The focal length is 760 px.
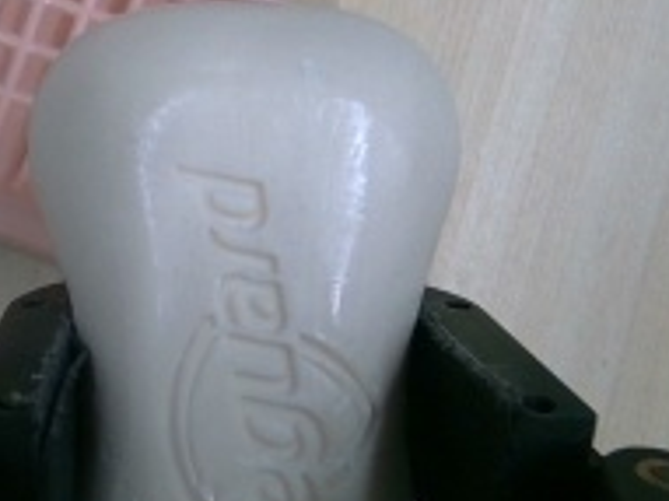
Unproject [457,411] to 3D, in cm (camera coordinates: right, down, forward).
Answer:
(1.2, 1.6, 7.9)

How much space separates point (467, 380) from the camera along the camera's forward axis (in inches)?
3.08

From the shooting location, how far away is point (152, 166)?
7.1 centimetres

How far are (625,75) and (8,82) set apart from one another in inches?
5.17

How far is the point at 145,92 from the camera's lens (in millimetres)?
72

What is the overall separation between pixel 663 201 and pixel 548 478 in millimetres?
125

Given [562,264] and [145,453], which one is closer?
[145,453]

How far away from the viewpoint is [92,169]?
72 millimetres

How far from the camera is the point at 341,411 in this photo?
2.93 inches

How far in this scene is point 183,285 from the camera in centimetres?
7.1

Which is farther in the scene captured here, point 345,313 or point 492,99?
point 492,99

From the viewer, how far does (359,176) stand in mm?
75

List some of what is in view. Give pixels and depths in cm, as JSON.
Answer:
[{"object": "pink plastic grid-bottomed soap tray", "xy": [26, 15], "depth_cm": 14.8}]

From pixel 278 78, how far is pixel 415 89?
0.01 m

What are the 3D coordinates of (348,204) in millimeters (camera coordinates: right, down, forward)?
(1, -4, 75)

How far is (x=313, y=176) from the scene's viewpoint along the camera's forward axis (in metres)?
0.07
